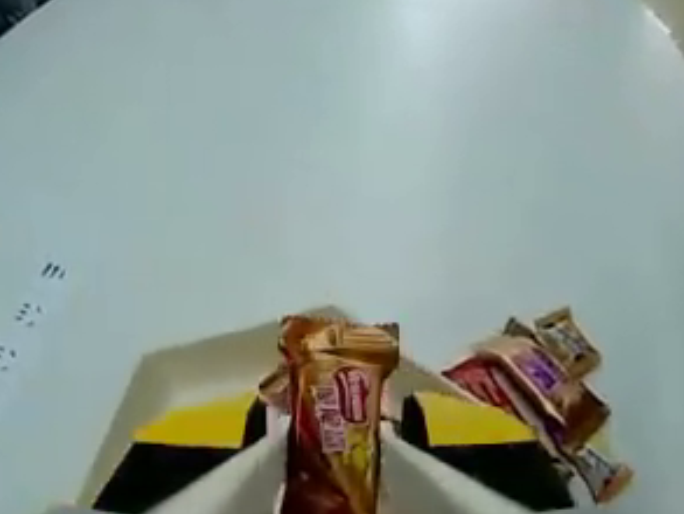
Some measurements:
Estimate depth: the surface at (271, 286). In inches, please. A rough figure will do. 13 inches
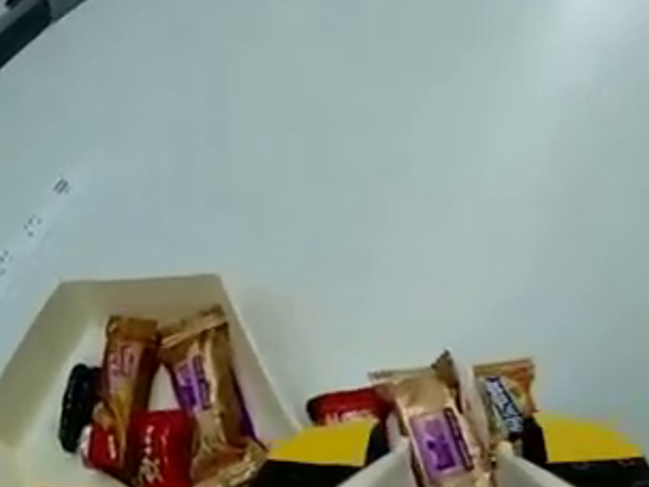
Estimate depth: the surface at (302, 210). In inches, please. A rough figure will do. 10 inches
